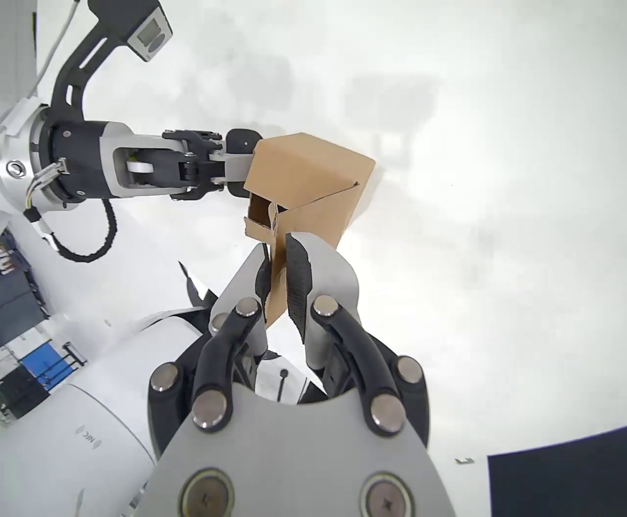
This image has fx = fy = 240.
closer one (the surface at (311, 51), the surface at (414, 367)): the surface at (414, 367)
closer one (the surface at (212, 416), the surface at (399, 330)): the surface at (212, 416)
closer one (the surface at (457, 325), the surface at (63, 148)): the surface at (63, 148)
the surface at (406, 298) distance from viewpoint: 26.8 cm
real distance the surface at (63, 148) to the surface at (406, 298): 33.1 cm
